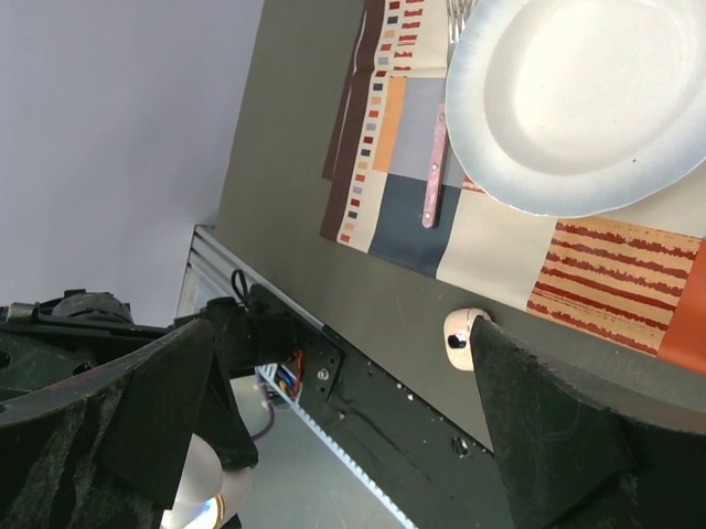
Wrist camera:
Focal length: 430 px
[INFO] remaining gripper advance to the fork seen at column 432, row 165: 10.1 inches
[INFO] the fork seen at column 432, row 165 offset left or right of the fingertips: right 3.2 inches
